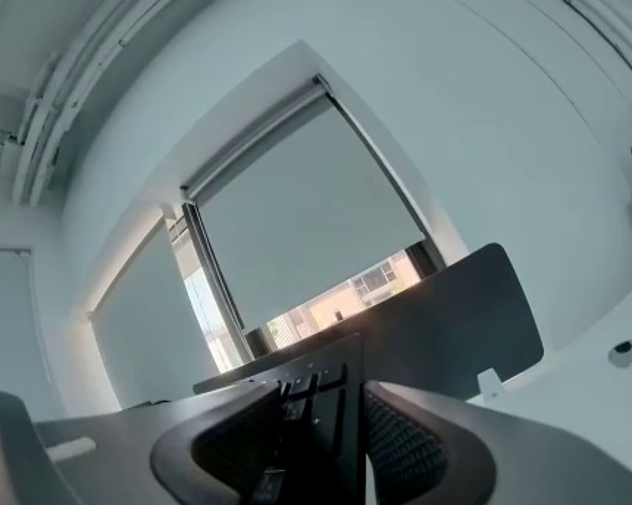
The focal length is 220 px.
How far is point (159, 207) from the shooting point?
0.872 m

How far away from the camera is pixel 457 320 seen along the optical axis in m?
0.304

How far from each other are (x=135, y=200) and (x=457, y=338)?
3.652 feet

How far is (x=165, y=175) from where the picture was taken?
29.53 inches

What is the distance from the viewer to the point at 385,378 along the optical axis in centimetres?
33.5

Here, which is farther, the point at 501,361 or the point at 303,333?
the point at 303,333

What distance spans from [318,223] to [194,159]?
0.544 metres

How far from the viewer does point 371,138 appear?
24.63 inches

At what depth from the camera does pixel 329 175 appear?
68.3cm

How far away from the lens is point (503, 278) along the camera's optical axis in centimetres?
28.3

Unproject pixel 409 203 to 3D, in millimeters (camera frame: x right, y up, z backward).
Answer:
(266, 145, -601)

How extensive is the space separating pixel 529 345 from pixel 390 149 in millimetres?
513

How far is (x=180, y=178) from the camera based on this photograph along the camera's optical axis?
2.645 ft

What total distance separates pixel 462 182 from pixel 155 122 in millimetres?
1037

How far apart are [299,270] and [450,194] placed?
1.554 ft

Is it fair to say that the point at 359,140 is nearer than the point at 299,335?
Yes

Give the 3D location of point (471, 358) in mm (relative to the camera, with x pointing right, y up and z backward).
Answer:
(255, -172, -290)

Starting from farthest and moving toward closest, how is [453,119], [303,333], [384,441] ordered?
[303,333] → [453,119] → [384,441]

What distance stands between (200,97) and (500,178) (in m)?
0.889

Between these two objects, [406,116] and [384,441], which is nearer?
[384,441]

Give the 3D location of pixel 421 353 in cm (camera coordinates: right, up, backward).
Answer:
(17.4, -16.5, -32.0)

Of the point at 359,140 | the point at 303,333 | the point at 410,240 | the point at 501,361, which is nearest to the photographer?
the point at 501,361

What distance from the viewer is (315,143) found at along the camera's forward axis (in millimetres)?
709
